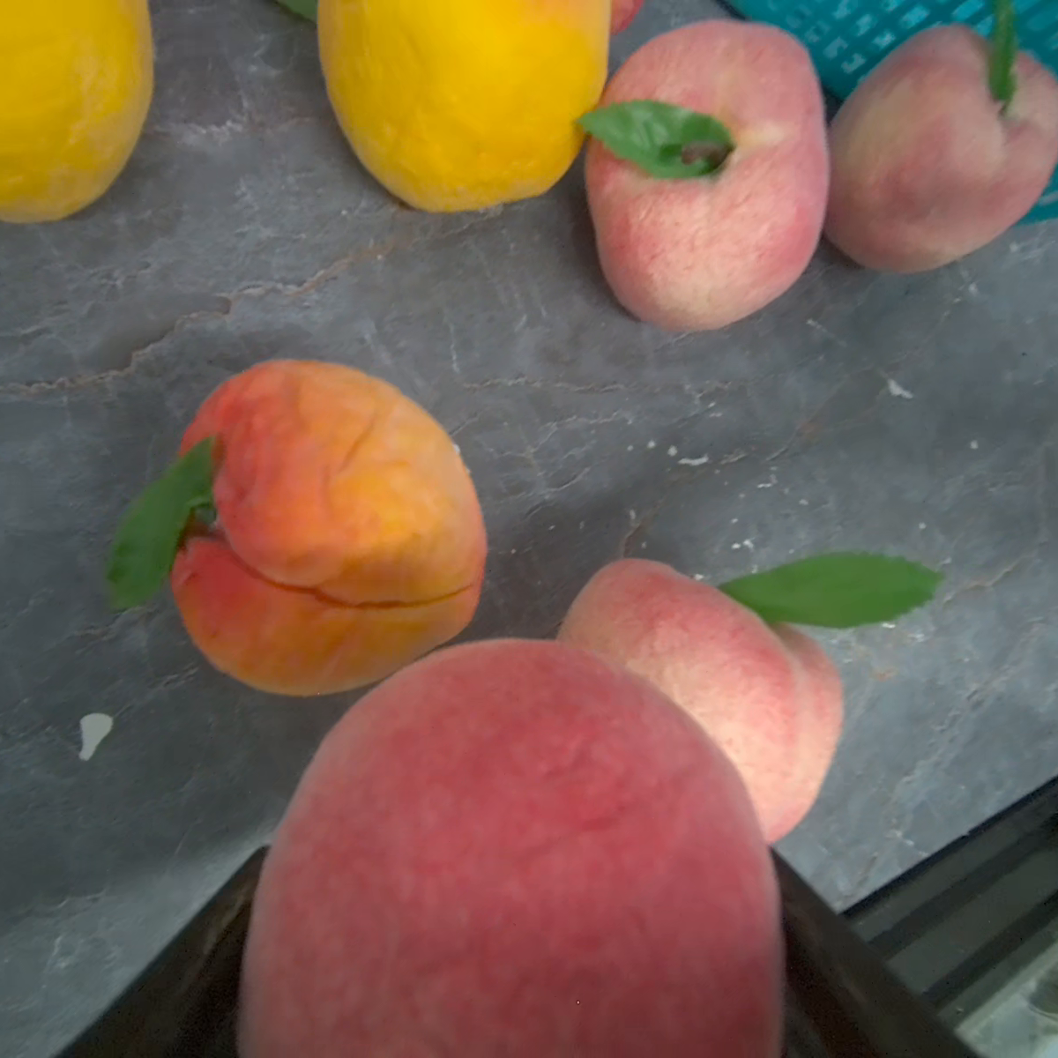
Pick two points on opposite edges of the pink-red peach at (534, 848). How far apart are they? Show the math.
Real span ≈ 5.9 cm
Edge pixels: (272, 848), (767, 848)
Span in pixels = 767 − 272 = 495 px
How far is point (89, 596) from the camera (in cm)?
15.1
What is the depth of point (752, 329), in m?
0.244
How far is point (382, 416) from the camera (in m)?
0.121
